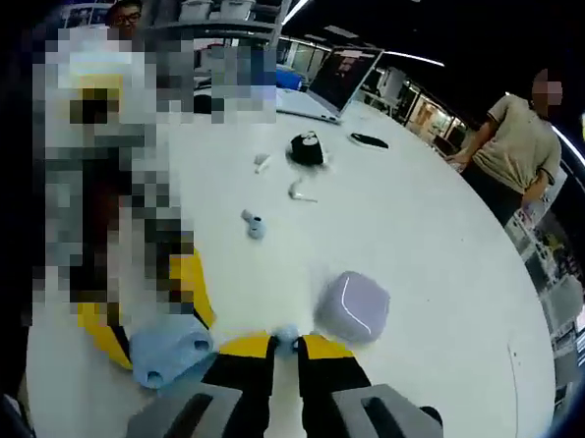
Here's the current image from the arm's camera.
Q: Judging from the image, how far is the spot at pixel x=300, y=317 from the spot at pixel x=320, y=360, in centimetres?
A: 5.8 centimeters.
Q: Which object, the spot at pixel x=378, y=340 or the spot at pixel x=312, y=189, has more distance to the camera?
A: The spot at pixel x=312, y=189.
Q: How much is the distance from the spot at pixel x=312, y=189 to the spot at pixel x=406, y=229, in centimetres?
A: 13.7 centimeters.
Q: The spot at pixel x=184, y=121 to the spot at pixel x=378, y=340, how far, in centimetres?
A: 44.1 centimeters.
